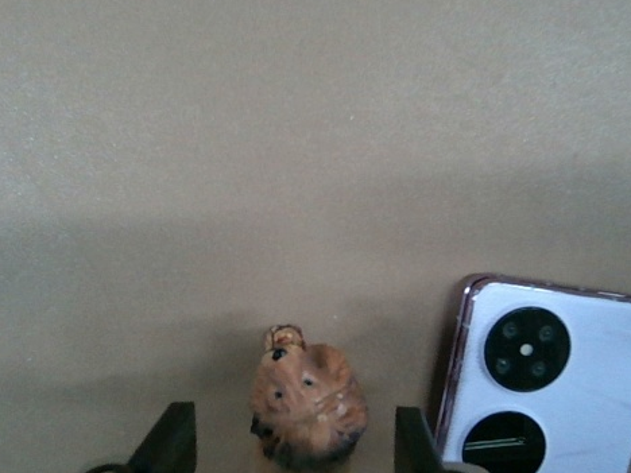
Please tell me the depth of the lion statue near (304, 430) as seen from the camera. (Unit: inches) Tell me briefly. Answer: Somewhere near 4.9 inches.
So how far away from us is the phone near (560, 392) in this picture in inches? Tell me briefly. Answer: Maybe 7.0 inches.
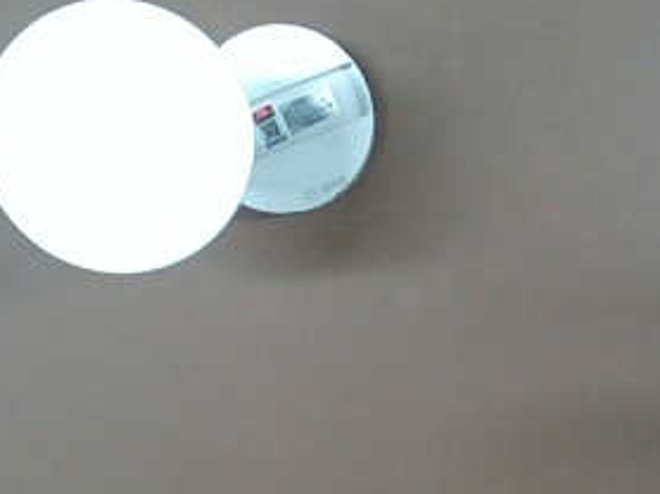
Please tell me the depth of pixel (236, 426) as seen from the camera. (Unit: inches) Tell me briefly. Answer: Somewhere near 25.3 inches.
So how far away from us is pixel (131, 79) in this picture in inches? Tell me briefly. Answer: Maybe 16.1 inches.
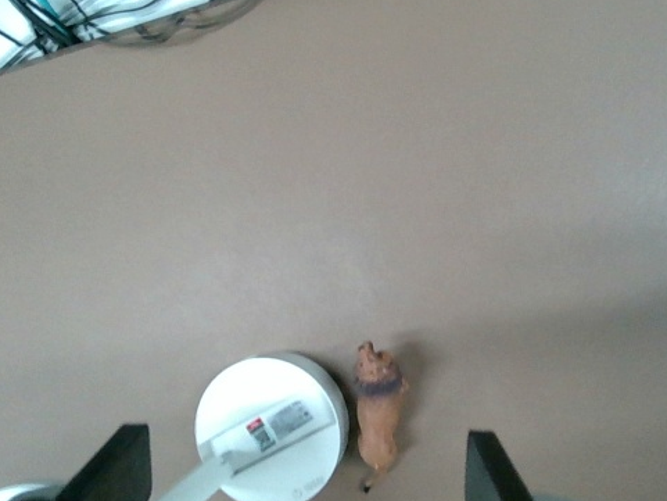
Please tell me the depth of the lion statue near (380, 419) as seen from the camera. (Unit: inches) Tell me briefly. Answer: Somewhere near 14.8 inches.
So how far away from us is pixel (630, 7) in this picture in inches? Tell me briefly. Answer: Maybe 15.8 inches.
